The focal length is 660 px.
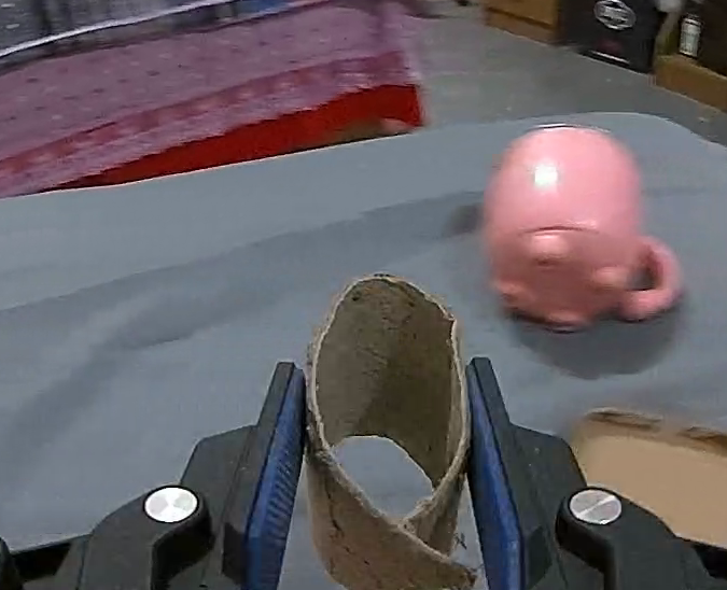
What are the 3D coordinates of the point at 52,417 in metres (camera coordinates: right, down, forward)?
(-0.133, 0.055, 0.261)

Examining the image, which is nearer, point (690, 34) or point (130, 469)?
point (130, 469)

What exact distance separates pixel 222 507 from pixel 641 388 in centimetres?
23.0

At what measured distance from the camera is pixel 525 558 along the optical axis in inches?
2.89

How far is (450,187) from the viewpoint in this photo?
0.384 m

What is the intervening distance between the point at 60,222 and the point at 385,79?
1.004 metres

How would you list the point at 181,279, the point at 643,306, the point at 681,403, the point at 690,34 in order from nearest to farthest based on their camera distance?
the point at 681,403
the point at 643,306
the point at 181,279
the point at 690,34

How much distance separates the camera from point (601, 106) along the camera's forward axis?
1.774 metres

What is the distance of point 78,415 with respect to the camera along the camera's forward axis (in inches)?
10.34

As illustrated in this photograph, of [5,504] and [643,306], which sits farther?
[643,306]

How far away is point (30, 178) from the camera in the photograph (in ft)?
3.298

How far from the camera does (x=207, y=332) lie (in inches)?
11.94

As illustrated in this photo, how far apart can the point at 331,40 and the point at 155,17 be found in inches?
13.40

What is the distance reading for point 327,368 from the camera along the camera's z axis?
12.6cm

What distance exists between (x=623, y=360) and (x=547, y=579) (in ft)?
0.752

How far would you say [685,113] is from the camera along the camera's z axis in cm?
172.9

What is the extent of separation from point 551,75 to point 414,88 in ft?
2.873

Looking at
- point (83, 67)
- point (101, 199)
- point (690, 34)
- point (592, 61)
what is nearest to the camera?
point (101, 199)

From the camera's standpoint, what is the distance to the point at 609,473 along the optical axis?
0.757 ft

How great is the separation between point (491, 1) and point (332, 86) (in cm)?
149.0

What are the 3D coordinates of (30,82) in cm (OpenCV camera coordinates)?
(-53.4, -32.5, 92.7)

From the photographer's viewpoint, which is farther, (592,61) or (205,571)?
(592,61)

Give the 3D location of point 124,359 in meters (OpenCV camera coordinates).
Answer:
(-0.108, 0.031, 0.289)
